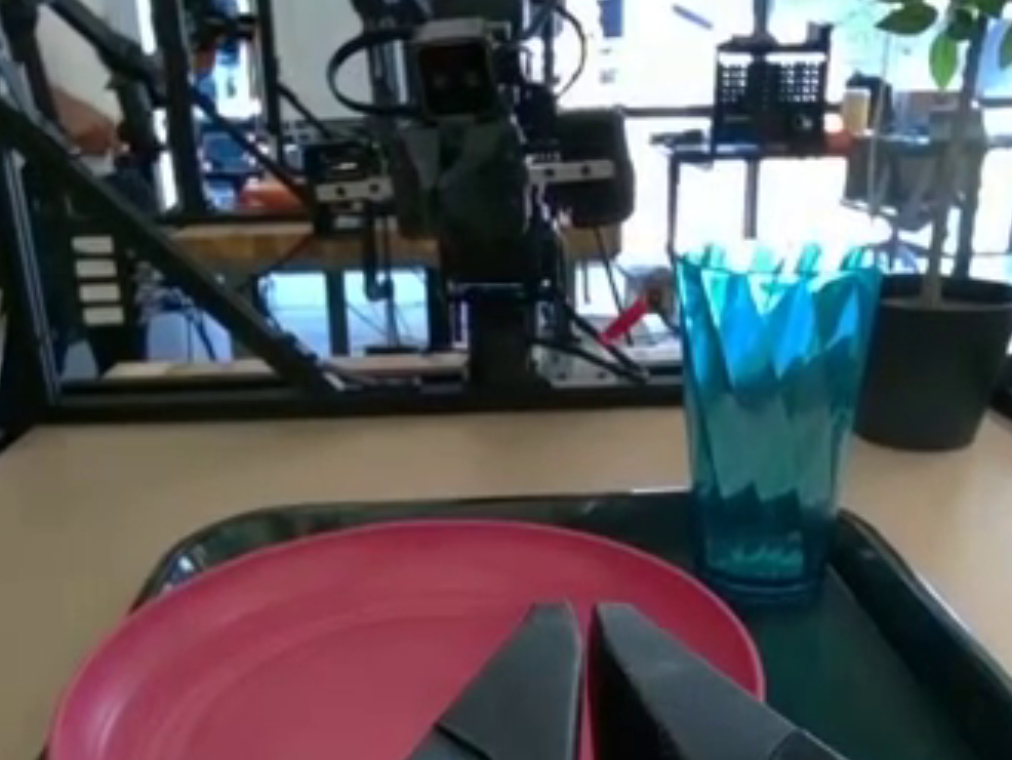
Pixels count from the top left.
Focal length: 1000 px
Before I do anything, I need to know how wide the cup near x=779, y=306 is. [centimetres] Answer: 7.2 centimetres
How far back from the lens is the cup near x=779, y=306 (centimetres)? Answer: 42.3 centimetres
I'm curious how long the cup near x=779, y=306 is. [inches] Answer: 6.5 inches
